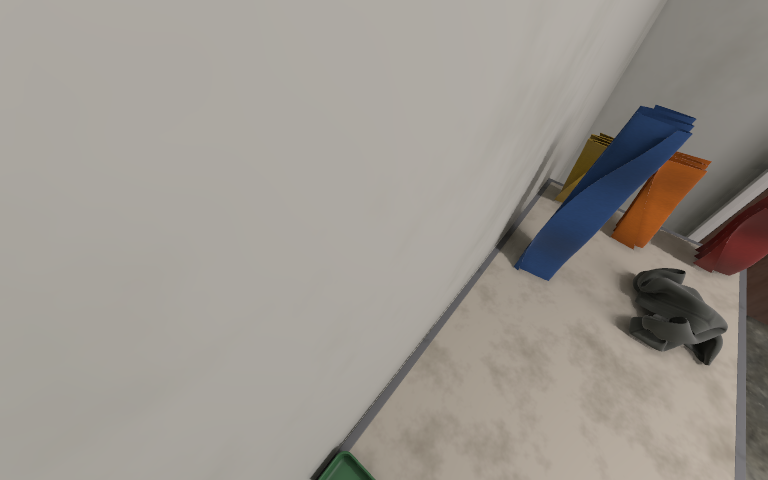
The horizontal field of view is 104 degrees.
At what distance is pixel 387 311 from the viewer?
37.3 cm

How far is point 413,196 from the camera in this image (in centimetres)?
25.2

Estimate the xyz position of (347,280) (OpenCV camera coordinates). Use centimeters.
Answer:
(-2.9, 3.2, 23.5)

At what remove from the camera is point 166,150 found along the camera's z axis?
8.9 centimetres

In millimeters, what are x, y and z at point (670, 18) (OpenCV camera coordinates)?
(1322, -1022, 1389)

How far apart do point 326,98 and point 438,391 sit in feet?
2.279

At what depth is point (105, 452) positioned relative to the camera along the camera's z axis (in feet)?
0.432

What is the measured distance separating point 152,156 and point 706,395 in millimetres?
1088

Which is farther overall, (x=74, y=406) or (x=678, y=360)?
(x=678, y=360)

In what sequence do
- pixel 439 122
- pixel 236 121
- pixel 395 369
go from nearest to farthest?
pixel 236 121 < pixel 439 122 < pixel 395 369

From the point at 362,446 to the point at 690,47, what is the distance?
2.121m

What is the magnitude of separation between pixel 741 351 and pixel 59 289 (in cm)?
125.1

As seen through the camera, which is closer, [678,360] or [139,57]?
[139,57]

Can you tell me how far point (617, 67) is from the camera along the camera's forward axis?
1135 millimetres

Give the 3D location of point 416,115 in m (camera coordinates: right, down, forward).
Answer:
(0.020, -0.078, 0.189)

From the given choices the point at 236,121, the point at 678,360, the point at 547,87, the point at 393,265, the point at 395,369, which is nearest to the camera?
the point at 236,121

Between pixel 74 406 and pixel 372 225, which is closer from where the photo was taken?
pixel 74 406

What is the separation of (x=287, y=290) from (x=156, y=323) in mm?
68

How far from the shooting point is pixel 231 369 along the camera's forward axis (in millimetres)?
174

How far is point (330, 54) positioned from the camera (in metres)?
0.117

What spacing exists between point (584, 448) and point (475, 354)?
0.874 feet

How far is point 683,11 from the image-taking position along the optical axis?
135.3 cm

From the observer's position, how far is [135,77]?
76 millimetres
